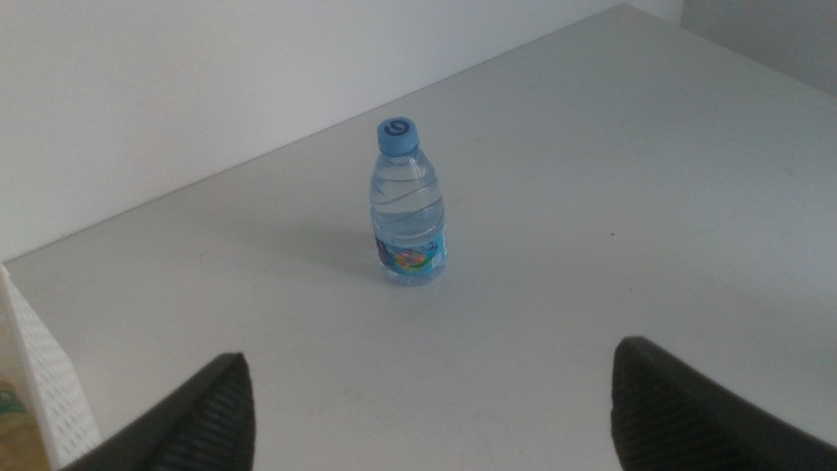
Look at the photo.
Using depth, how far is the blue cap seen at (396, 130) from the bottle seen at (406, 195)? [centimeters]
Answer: 5.5 cm
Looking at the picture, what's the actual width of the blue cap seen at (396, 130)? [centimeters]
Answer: 2.9 cm or so.
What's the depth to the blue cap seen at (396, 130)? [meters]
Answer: I'd say 0.446 m.
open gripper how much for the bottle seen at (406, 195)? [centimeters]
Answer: Looks like 6.0 cm.
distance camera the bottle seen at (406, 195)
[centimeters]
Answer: Its depth is about 47.4 cm.
